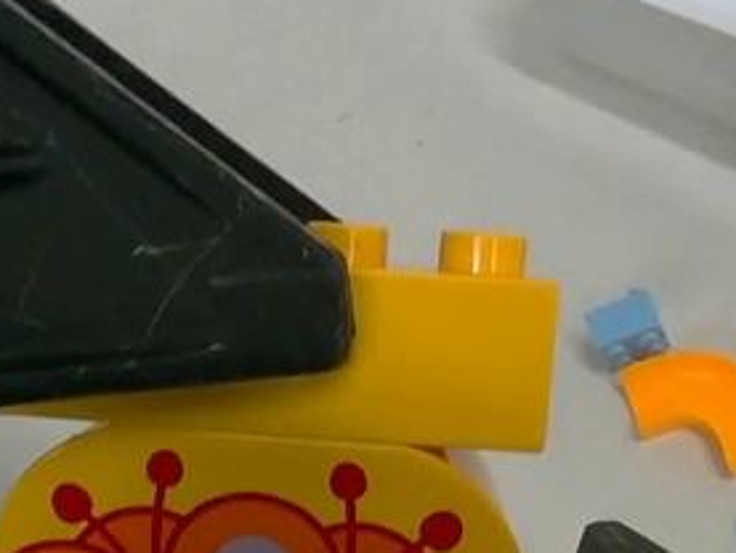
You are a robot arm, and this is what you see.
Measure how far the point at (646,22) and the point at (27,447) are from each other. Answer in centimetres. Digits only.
22.1

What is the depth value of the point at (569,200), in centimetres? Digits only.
28.5

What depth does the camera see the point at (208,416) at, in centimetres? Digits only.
11.4

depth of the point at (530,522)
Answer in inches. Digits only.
10.0

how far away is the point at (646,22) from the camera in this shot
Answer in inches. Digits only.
10.1

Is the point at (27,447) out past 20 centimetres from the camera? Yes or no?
yes

